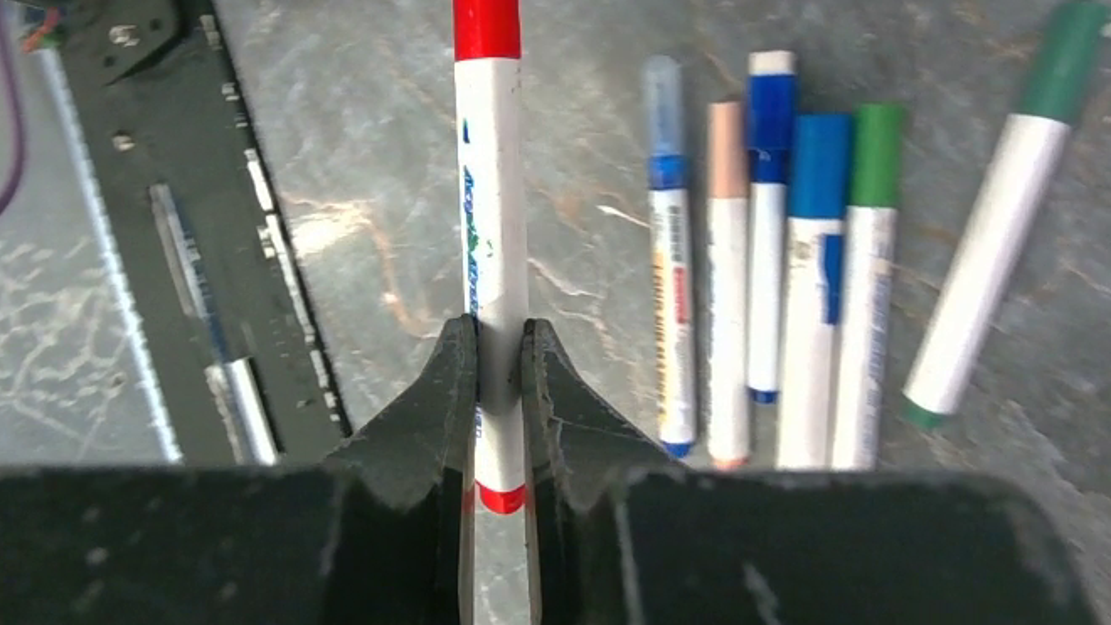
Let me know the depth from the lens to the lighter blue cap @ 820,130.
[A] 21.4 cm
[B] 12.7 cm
[A] 21.4 cm

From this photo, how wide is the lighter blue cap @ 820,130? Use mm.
16 mm

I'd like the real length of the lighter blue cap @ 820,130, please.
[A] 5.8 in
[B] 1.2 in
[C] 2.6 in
[B] 1.2 in

